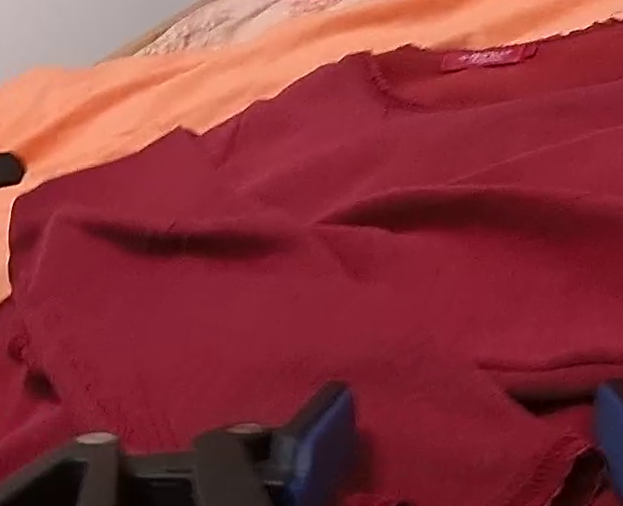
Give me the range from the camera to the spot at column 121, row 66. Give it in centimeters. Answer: roughly 81.8 cm
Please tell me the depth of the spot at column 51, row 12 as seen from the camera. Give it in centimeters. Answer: roughly 179.1 cm
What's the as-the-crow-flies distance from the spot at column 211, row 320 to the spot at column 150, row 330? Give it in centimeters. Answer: roughly 2.4 cm
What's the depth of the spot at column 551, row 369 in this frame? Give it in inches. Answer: roughly 6.1 in
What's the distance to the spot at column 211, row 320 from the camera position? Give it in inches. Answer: roughly 8.8 in
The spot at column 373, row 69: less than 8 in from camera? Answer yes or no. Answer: no
